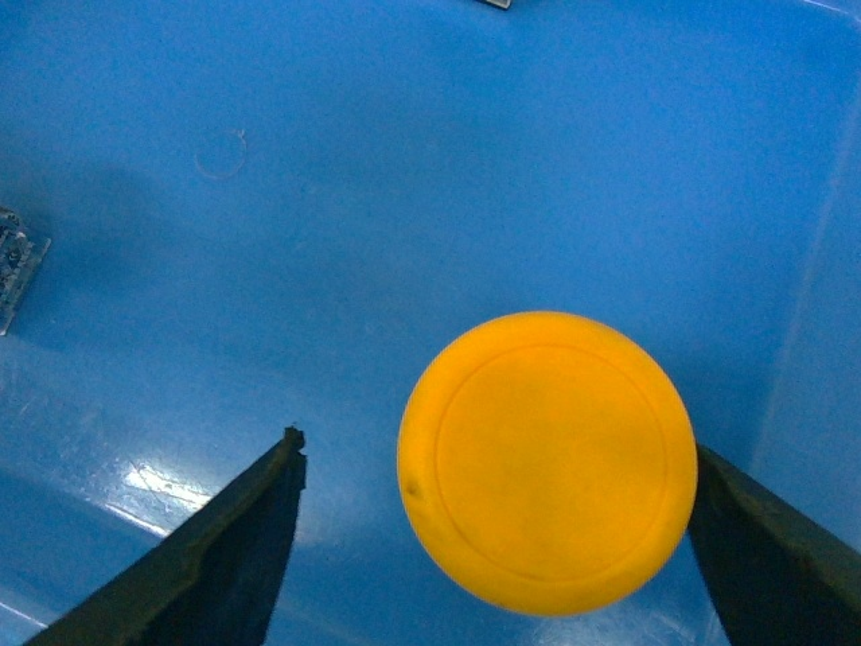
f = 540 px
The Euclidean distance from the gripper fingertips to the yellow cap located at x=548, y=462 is 0.03 m.
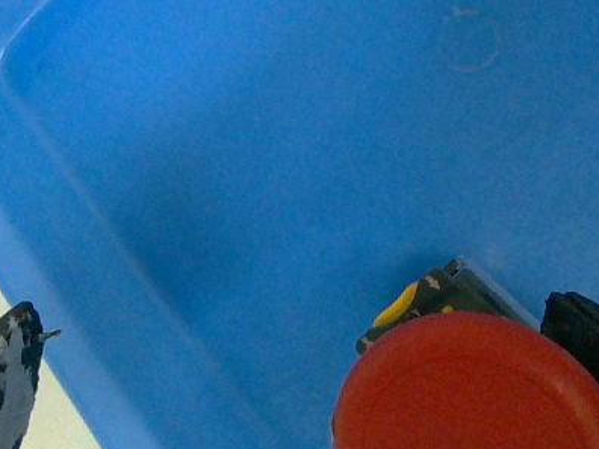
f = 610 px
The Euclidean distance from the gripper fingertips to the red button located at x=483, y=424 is 0.03 m.
